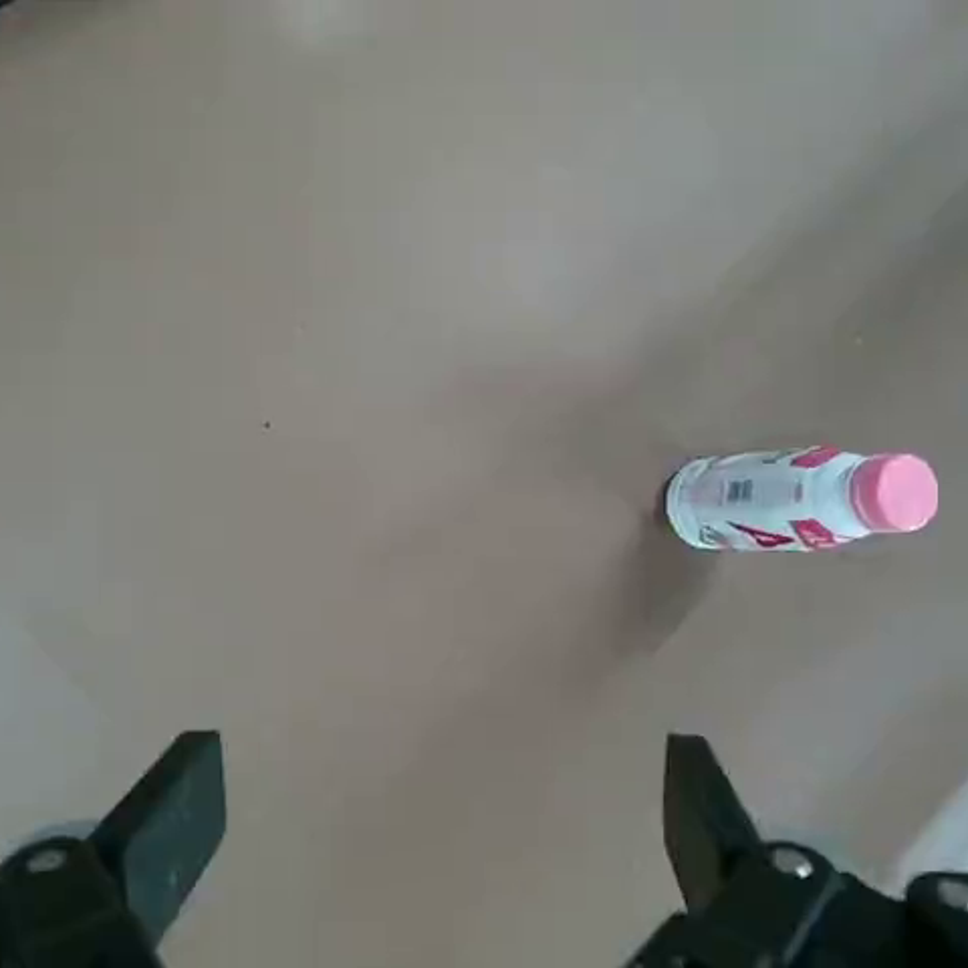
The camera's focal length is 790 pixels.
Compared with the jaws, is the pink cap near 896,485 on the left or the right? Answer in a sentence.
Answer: The pink cap near 896,485 is positioned to the gripper's right.
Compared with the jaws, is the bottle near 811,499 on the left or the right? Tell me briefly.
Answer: The bottle near 811,499 is positioned to the gripper's right.
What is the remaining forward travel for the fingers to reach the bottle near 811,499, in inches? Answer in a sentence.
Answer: Along where the gripper points, the separation between its tips and the bottle near 811,499 is 11.2 in.
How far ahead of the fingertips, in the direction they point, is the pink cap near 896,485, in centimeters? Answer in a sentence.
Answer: To be level with the pink cap near 896,485, the gripper must still advance 24.7 cm.
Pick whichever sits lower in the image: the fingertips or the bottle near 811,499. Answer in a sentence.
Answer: The fingertips are lower in the image.
